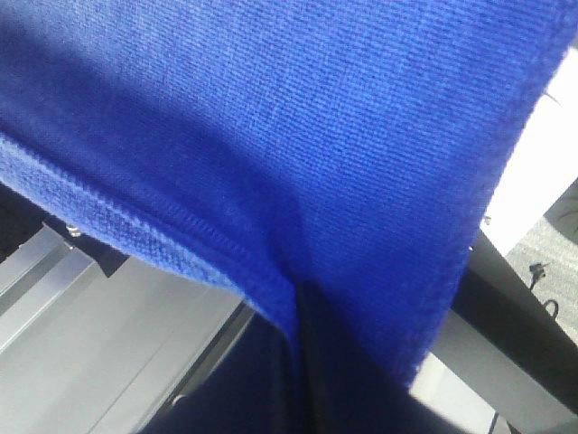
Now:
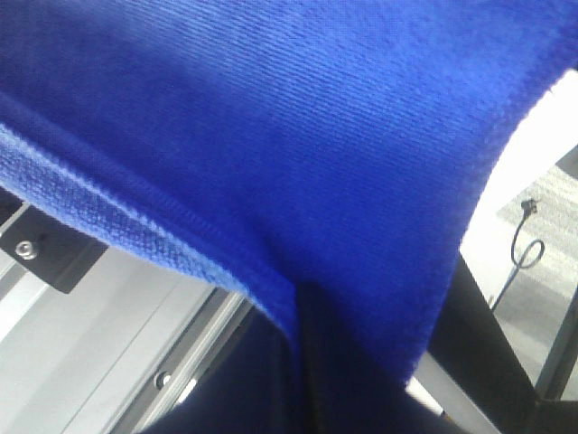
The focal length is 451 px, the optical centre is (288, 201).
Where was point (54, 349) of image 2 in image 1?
[82, 349]
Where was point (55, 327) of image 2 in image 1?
[85, 325]
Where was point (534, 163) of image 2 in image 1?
[544, 181]
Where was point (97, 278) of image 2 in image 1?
[128, 281]
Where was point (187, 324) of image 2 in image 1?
[211, 338]
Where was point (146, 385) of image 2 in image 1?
[168, 401]
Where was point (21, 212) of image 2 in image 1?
hidden
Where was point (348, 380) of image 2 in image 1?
on the gripper
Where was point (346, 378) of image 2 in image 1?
on the gripper
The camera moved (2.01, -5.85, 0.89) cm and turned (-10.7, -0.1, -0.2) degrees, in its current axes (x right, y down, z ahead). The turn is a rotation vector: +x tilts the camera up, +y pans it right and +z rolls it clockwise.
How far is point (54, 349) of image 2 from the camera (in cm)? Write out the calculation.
Same point in image 1: (82, 349)
Lens distortion: small
Corrected for the turn = (82, 349) rotated by (10.7, 0.1, 0.2) degrees = (91, 259)
Parallax in y = 259 - 349 = -90 px
Pixels from centre = 259 - 201 = 58 px
Depth = (focal length * move down - pixels from centre * move ahead) / parallax = (451 * (-5.85) - 58 * 0.89) / (-90) = (-2638.35 - 51.62) / (-90) = -2689.97 / (-90) = 29.9 cm
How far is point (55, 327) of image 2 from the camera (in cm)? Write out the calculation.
Same point in image 1: (85, 325)
Lens distortion: small
Corrected for the turn = (85, 325) rotated by (10.7, 0.1, 0.2) degrees = (92, 237)
Parallax in y = 237 - 327 = -90 px
Pixels from centre = 237 - 201 = 36 px
Depth = (focal length * move down - pixels from centre * move ahead) / parallax = (451 * (-5.85) - 36 * 0.89) / (-90) = (-2638.35 - 32.04) / (-90) = -2670.39 / (-90) = 29.7 cm
